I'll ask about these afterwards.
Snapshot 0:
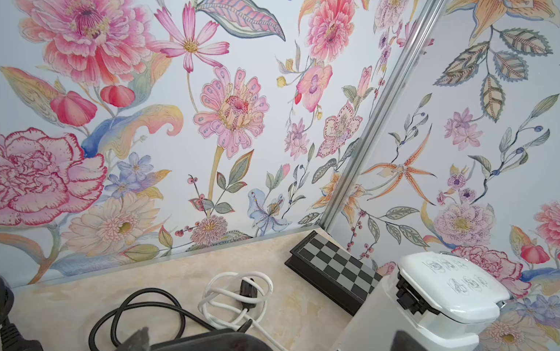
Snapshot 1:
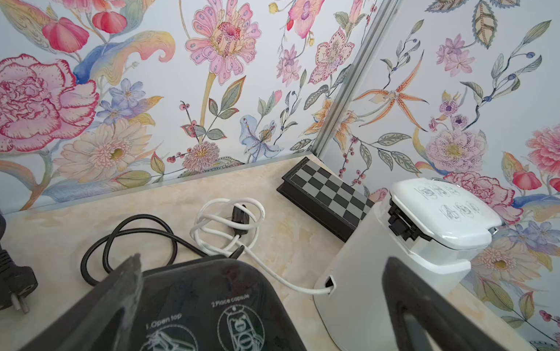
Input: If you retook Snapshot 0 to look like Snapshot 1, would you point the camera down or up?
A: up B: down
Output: B
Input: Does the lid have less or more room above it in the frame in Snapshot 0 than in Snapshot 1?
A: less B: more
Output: B
